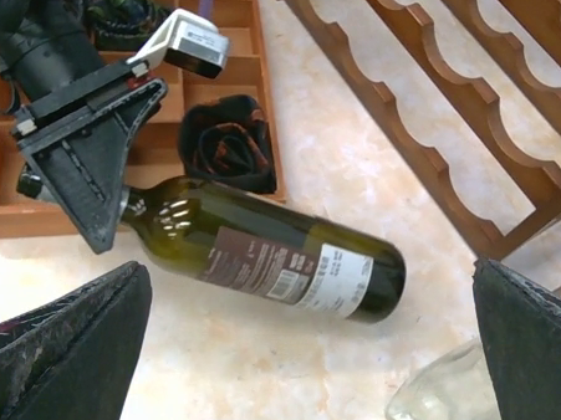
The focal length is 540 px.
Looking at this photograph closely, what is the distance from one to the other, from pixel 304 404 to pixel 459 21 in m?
0.53

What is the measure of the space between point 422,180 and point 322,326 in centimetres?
19.8

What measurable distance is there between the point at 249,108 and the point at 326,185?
11.6cm

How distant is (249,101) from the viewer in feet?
1.67

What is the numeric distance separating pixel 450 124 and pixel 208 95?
281mm

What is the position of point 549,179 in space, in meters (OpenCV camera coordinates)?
(0.220, -0.025, 0.422)

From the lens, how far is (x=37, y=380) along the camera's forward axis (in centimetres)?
9.3

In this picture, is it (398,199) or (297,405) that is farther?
(398,199)

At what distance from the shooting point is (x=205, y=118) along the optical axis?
500mm

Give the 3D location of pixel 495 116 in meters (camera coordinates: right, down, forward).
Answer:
(0.188, -0.082, 0.452)

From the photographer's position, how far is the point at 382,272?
0.42m

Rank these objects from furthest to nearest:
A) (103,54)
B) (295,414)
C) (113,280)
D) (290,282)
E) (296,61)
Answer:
(296,61)
(103,54)
(295,414)
(290,282)
(113,280)

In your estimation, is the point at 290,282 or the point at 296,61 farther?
the point at 296,61

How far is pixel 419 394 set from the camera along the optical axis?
46.0cm

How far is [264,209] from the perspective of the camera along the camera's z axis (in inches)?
15.77

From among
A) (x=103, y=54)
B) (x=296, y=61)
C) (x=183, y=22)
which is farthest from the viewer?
(x=296, y=61)

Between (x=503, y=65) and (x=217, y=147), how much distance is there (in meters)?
0.40

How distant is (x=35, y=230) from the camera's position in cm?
48.7

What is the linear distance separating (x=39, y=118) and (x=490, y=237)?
0.41m

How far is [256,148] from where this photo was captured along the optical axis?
497 millimetres

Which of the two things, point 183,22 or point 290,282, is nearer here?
point 183,22

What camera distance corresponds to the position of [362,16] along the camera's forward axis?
68.5cm

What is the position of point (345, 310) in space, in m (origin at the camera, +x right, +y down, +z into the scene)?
(0.052, 0.078, 0.422)
